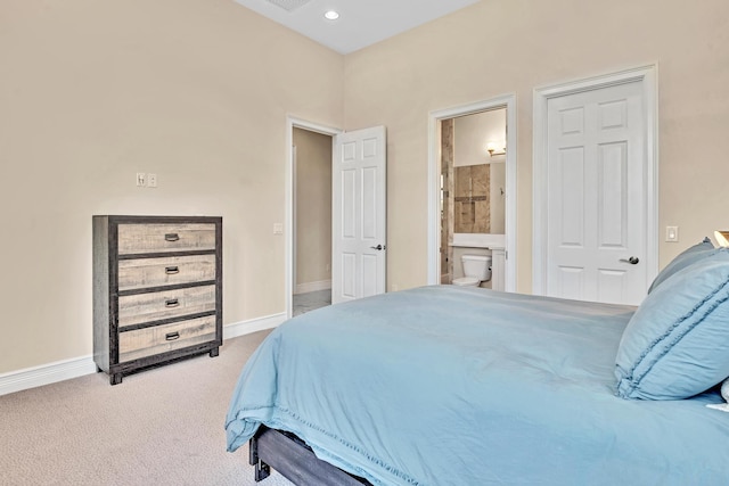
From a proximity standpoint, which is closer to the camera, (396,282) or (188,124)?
(188,124)

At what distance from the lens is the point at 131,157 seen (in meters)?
3.15

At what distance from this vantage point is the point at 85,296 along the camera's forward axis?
293cm

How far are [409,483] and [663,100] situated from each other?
321 centimetres

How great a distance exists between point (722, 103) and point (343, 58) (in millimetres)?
3789

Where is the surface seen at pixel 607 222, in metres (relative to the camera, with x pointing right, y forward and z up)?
(1.96, 3.16, 0.17)

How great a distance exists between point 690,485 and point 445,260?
497 cm

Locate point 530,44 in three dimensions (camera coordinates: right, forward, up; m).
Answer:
(1.47, 3.47, 1.76)

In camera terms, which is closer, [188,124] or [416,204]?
[188,124]

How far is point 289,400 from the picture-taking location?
4.88ft

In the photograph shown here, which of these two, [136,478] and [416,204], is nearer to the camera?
[136,478]

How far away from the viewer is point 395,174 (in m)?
4.47

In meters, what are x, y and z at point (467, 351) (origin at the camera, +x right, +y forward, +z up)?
(0.32, 1.20, -0.33)

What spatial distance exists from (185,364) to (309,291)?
11.3 feet

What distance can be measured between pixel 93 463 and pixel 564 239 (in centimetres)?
350

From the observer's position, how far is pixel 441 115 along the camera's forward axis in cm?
408

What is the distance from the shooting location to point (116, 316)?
2.69 m

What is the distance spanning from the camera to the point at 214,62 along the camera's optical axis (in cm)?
367

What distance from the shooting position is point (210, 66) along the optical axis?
363 centimetres

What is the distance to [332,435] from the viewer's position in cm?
132

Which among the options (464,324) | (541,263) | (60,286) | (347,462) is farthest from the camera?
(541,263)

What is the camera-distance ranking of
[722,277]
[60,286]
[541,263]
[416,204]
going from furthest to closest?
1. [416,204]
2. [541,263]
3. [60,286]
4. [722,277]

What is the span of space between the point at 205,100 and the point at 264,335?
7.58ft
